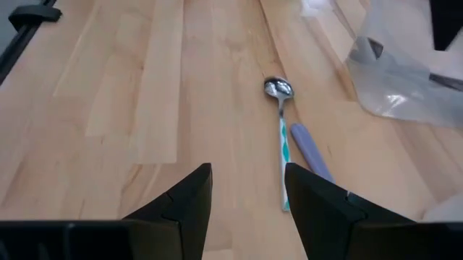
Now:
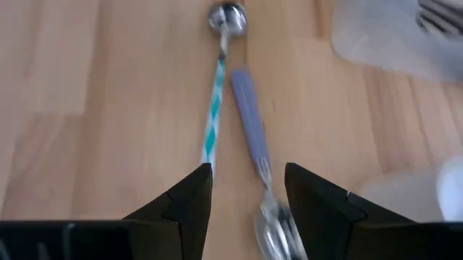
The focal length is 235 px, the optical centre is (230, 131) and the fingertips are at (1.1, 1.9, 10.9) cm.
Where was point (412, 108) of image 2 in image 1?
[442, 149]
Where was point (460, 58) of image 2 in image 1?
out of view
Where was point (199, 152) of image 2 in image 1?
[280, 194]
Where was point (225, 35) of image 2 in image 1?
[280, 99]
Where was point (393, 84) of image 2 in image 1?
[419, 131]
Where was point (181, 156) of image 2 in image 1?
[263, 195]
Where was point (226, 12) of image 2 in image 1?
[276, 85]
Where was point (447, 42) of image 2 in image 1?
[456, 95]
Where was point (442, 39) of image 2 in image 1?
[452, 93]
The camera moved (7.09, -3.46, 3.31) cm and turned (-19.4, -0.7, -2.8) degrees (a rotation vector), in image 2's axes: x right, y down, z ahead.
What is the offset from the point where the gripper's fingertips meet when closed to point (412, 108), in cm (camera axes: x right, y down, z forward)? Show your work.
In image 1: (442, 149)
Lens distortion: small
With the camera's turn undone = (442, 149) rotated by (19.4, 0.7, 2.8) degrees = (453, 79)
Disparity in x = 453 - 412 = 41 px
Pixels from centre = 453 - 230 = 223 px
Depth = (focal length * move right - pixels from centre * move ahead) / disparity = (235 * 7.09 - 223 * 3.31) / 41 = (1666.15 - 738.13) / 41 = 928.02 / 41 = 22.6 cm
Right of the camera ≈ 17.7 cm
Down from the camera ≈ -2.2 cm
Offset = (right, down, depth) - fingertips = (17.7, -2.2, 22.6) - (1.1, 1.9, 10.9) = (16.6, -4.1, 11.7) cm
Between the fingers? no
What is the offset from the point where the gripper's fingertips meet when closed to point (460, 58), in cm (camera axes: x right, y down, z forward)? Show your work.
In image 1: out of view, so can't triangulate
Depth by eye ≈ 23.1 cm
Right of the camera ≈ 22.8 cm
Down from the camera ≈ -7.3 cm
Offset = (right, down, depth) - fingertips = (22.8, -7.3, 23.1) - (1.1, 1.9, 10.9) = (21.7, -9.2, 12.2) cm
Between the fingers? no
